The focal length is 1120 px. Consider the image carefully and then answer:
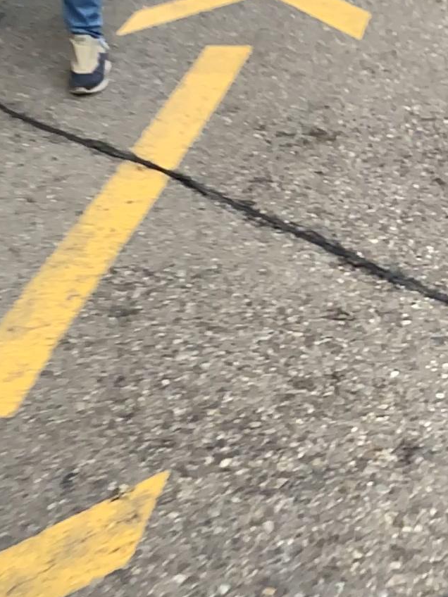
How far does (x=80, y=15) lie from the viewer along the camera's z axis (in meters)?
3.25

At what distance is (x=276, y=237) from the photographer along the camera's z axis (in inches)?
97.0

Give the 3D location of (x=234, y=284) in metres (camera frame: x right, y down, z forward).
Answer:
(0.02, -0.03, 2.32)

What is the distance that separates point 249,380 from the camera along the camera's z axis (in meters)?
2.05

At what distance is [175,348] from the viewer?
216 centimetres

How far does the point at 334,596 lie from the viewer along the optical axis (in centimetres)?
160

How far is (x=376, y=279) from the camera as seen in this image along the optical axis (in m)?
2.28

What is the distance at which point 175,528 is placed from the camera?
1760 millimetres

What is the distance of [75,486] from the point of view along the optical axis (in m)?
1.87

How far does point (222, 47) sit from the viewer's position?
11.3 ft
